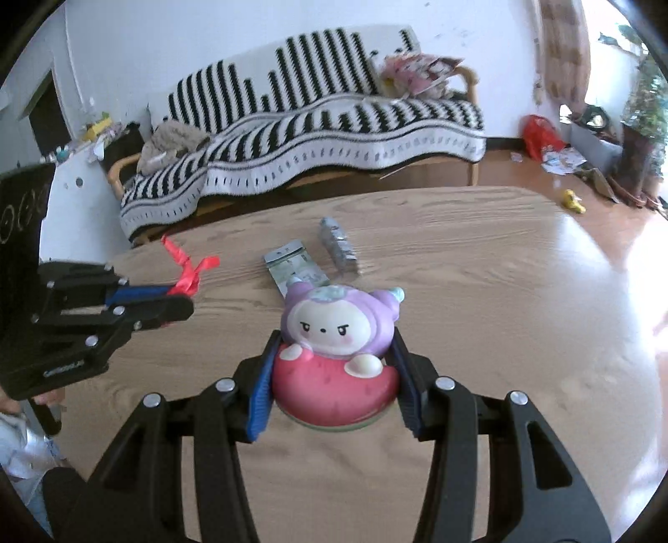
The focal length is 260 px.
Pixel (509, 321) and pixel (454, 217): which of them is farther from the lens? Return JSON.
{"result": "pixel (454, 217)"}
Let me know the depth of pixel (186, 346). (Unit: centimeters) Return JSON.
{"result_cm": 27.5}
Which one is closer to the lens, pixel (295, 445) or pixel (254, 181), in this image? Return JSON.
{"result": "pixel (295, 445)"}
